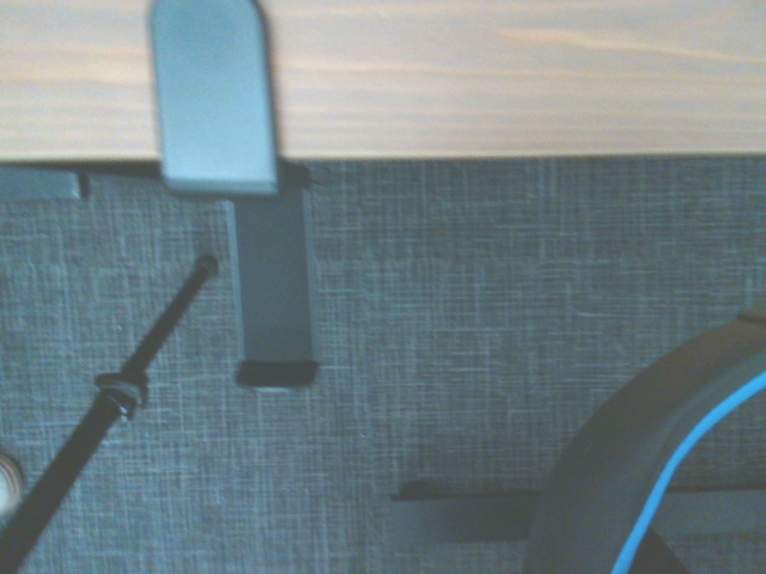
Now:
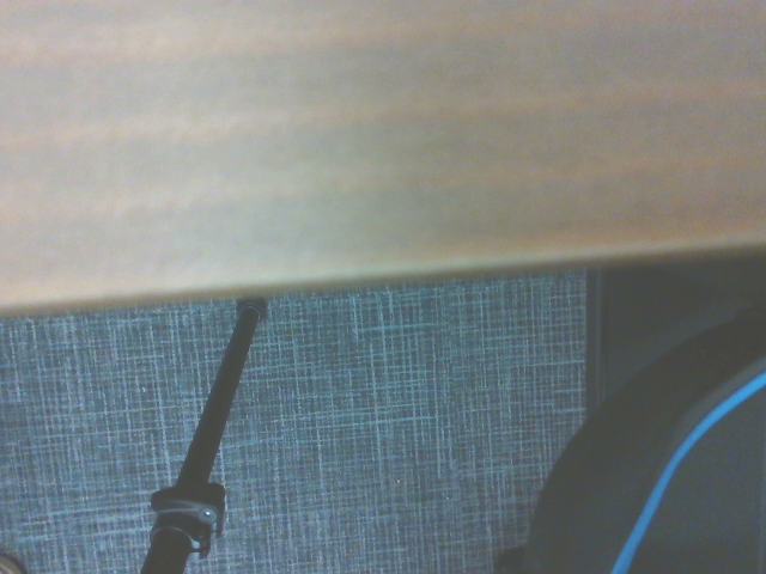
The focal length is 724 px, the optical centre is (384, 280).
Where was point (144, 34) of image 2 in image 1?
out of view
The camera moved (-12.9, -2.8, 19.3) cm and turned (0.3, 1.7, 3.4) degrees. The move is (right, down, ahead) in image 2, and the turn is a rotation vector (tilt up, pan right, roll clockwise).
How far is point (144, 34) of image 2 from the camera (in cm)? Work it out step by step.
Match in image 1: out of view, so can't triangulate
Depth by eye ≈ 5.3 cm
